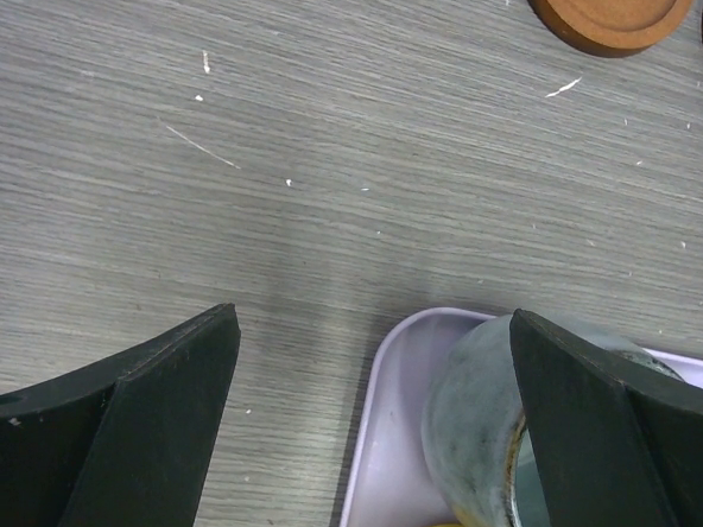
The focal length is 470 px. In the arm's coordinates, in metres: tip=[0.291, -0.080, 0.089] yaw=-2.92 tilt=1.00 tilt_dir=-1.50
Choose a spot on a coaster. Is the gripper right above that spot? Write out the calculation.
Coaster: at (602, 16)
Going straight down, the gripper lands at: (338, 315)
Offset right in the picture: about 0.138 m
Offset up in the picture: about 0.164 m
Picture right, in the arm's axes = (cos(yaw), sin(yaw)) = (cos(-2.92), sin(-2.92)) = (-0.976, -0.220)
Picture up, in the arm's axes = (-sin(yaw), cos(yaw)) = (0.220, -0.976)
Move = offset right * picture right + offset up * picture up = 0.138 * (-0.976, -0.220) + 0.164 * (0.220, -0.976) = (-0.099, -0.190) m
New position = tip + move = (0.291, -0.080) + (-0.099, -0.190) = (0.192, -0.270) m
Length of the move = sqrt((-0.099)^2 + (-0.190)^2) = 0.214 m
Lined up (within 0.02 m)? 0.214 >= 0.02, so no
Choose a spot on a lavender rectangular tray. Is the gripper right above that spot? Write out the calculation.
Lavender rectangular tray: at (392, 502)
Going straight down, the gripper lands at: (338, 315)
Offset right in the picture: about 0.027 m
Offset up in the picture: about -0.088 m
Picture right, in the arm's axes = (cos(yaw), sin(yaw)) = (cos(-2.92), sin(-2.92)) = (-0.976, -0.220)
Picture up, in the arm's axes = (-sin(yaw), cos(yaw)) = (0.220, -0.976)
Move = offset right * picture right + offset up * picture up = 0.027 * (-0.976, -0.220) + (-0.088) * (0.220, -0.976) = (-0.046, 0.080) m
New position = tip + move = (0.291, -0.080) + (-0.046, 0.080) = (0.245, 0.000) m
Length of the move = sqrt((-0.046)^2 + 0.080^2) = 0.092 m
Lined up (within 0.02 m)? 0.092 >= 0.02, so no
